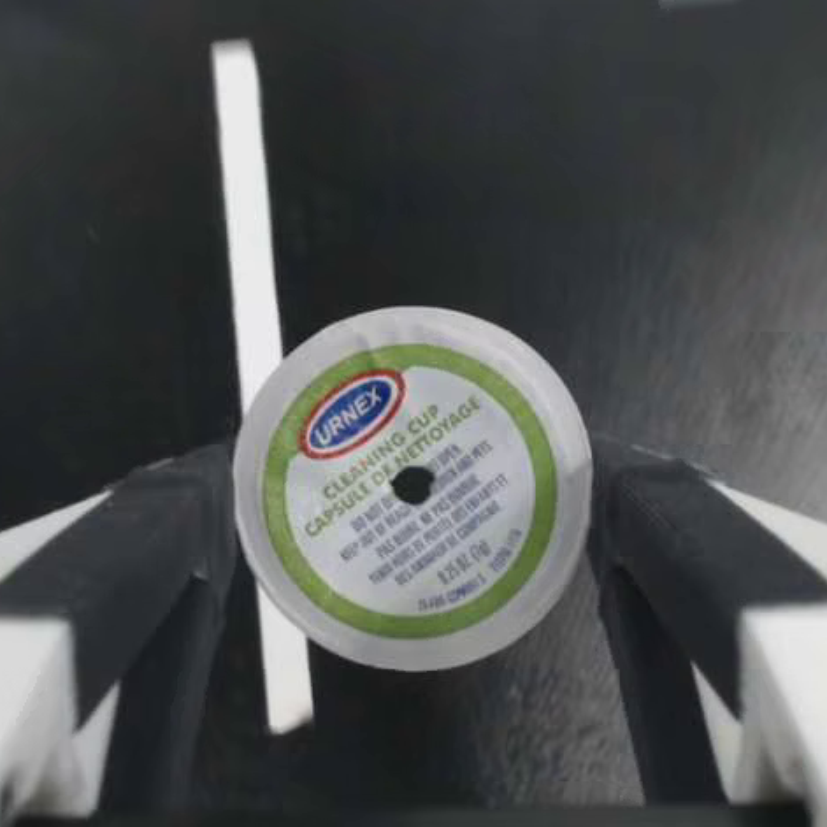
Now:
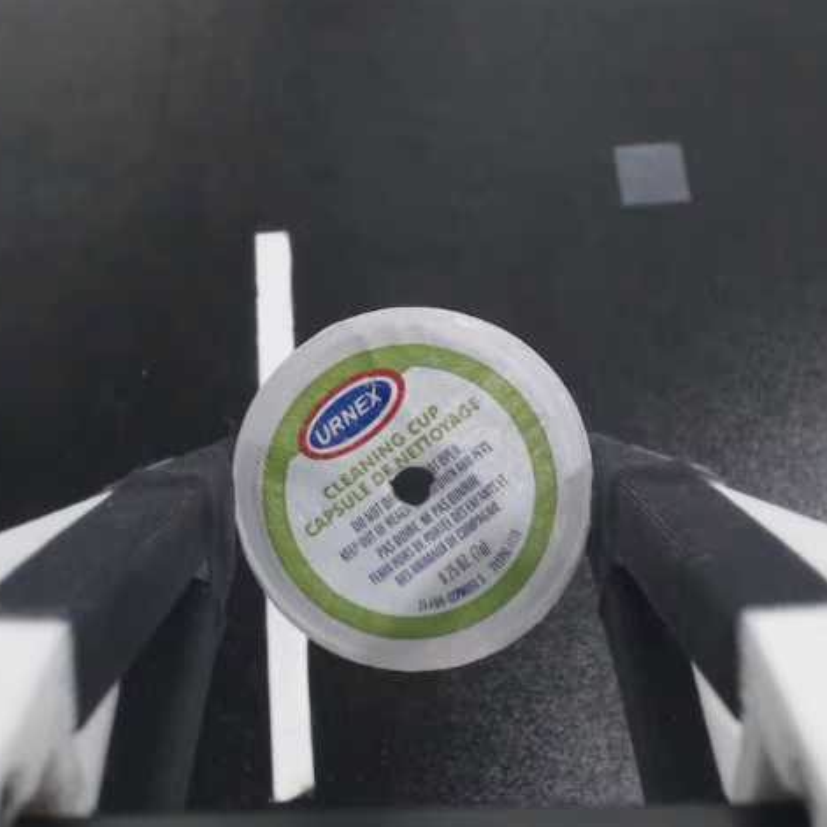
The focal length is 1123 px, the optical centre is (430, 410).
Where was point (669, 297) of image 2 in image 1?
[709, 156]
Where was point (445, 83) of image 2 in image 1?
out of view
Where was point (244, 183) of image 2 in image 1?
[209, 31]
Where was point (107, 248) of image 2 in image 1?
[53, 115]
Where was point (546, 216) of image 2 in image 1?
[564, 62]
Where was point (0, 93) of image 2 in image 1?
out of view
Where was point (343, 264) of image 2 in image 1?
[327, 126]
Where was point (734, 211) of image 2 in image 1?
[786, 50]
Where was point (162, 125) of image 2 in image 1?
out of view
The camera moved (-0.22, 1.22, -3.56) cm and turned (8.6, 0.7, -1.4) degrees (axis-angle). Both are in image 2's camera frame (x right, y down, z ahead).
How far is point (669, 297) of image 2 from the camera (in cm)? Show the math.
Match in image 1: (709, 156)
Lens distortion: small
Without the rotation = (709, 156) rotated by (-8.6, -0.7, 1.4) degrees = (693, 336)
Parallax in y = 336 - 297 = 39 px
Pixels from centre = 336 - 410 = -74 px
Depth = (focal length · move down - pixels from centre · move ahead) / parallax = (1123 · 1.22 - (-74) · (-3.56)) / 39 = (1370.06 - 263.44) / 39 = 1106.62 / 39 = 28.4 cm
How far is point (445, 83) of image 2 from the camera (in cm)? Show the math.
Match in image 1: out of view, so can't triangulate
Estimated depth ≈ 31.3 cm
